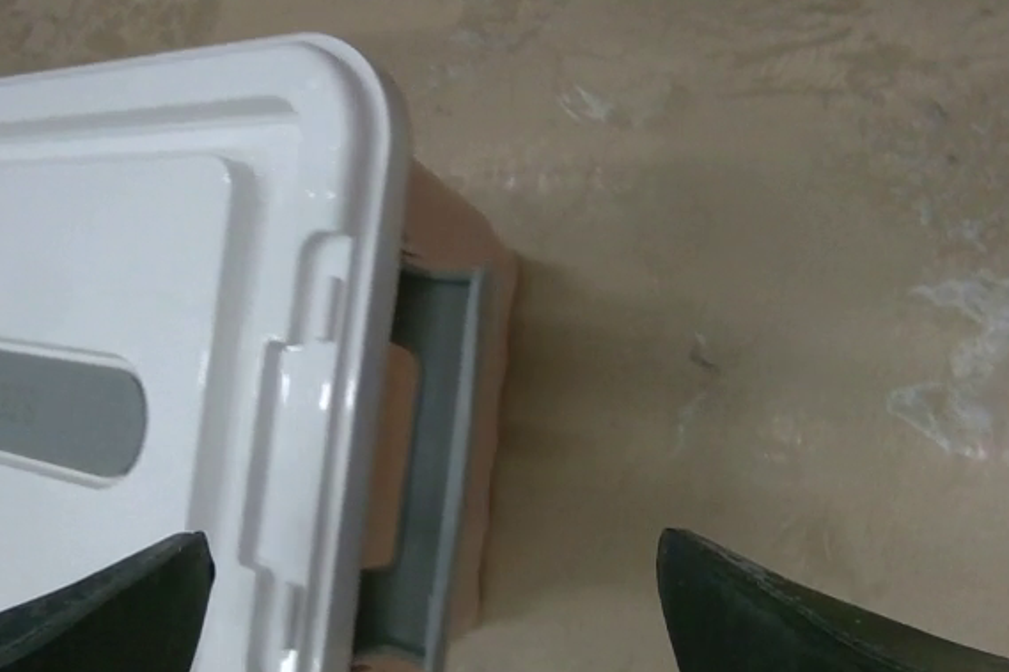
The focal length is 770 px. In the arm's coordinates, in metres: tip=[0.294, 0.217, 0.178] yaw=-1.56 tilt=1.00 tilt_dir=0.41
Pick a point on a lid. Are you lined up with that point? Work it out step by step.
Lid: pixel (98, 247)
Spot straight below the gripper: (658, 508)
Error right in the image ≈ -0.114 m
Error up in the image ≈ 0.077 m
Image right, in the arm's axes = (cos(yaw), sin(yaw)) = (cos(-1.56), sin(-1.56)) = (0.011, -1.000)
Image up, in the arm's axes = (-sin(yaw), cos(yaw)) = (1.000, 0.011)
Move = error right * image right + error up * image up = -0.114 * (0.011, -1.000) + 0.077 * (1.000, 0.011) = (0.076, 0.115) m
Target = tip + move = (0.294, 0.217) + (0.076, 0.115) = (0.370, 0.332) m
Distance to move = sqrt(0.076^2 + 0.115^2) = 0.138 m
Lined up (within 0.02 m)? 0.138 >= 0.02, so no
